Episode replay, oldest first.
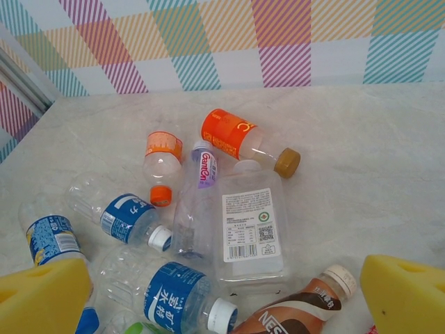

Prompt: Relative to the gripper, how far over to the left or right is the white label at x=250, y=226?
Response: 0.033m to the right.

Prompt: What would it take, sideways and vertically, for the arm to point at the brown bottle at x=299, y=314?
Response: 0.070m to the right and 0.154m down.

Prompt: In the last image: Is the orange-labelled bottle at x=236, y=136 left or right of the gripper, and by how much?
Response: 0.022m to the right.

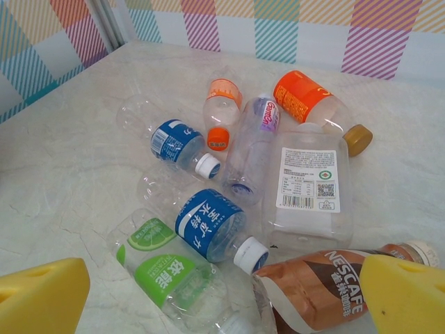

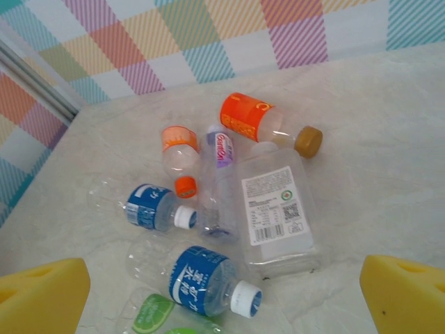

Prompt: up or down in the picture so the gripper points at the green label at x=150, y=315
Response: Down.

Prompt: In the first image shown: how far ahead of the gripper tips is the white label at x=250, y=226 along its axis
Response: 0.179m.

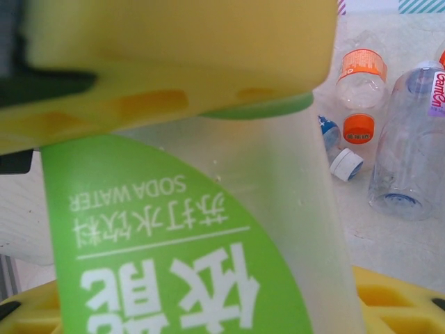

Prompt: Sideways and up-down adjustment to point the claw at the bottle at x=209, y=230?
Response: 0.003m to the left and 0.044m up.

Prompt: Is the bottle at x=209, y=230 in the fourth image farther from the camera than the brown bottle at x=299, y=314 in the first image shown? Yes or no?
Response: No.

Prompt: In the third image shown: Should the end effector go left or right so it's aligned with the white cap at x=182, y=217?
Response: Left.

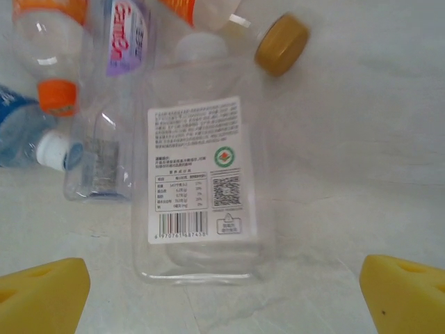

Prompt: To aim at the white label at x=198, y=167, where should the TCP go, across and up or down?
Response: 0.014m to the left and 0.001m up.

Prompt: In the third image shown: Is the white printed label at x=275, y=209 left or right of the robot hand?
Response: Right.

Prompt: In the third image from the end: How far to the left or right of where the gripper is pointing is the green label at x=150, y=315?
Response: 0.072m to the left.

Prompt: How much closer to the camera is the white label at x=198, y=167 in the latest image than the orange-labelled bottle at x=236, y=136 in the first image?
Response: 0.227m.

